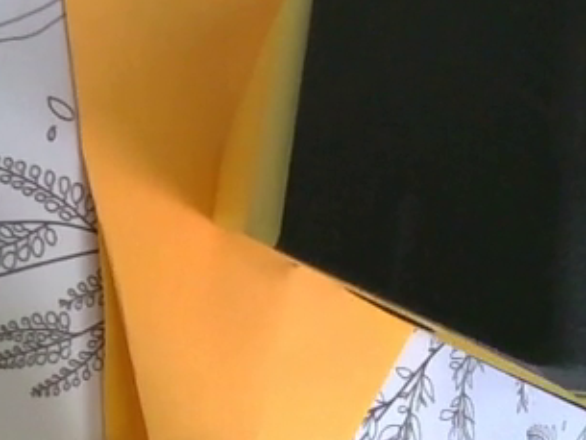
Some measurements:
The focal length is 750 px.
> What's the camera depth reading for the surface at 246,348? Write numbers in words.
five inches
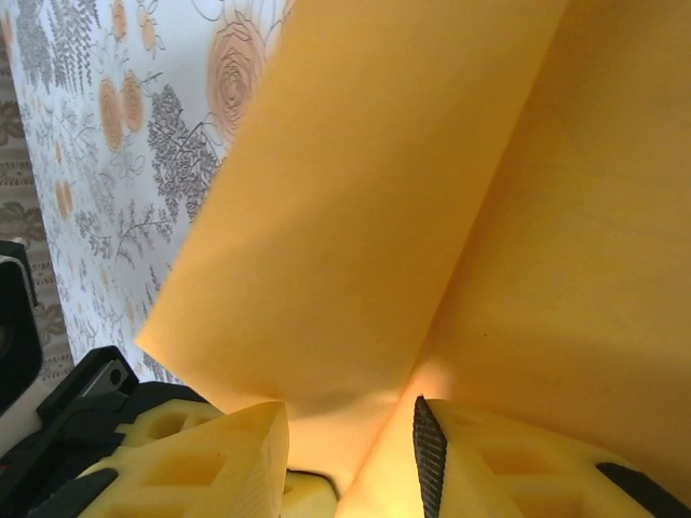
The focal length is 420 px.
> What's the camera depth reading for the surface at 655,32? Write numbers in words.
two inches
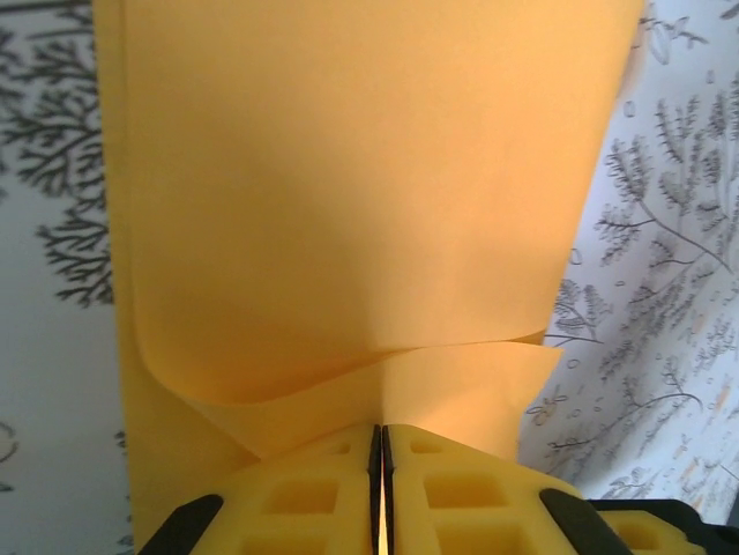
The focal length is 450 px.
> What's the camera depth reading for the surface at 316,291? Write numbers in words.
three inches
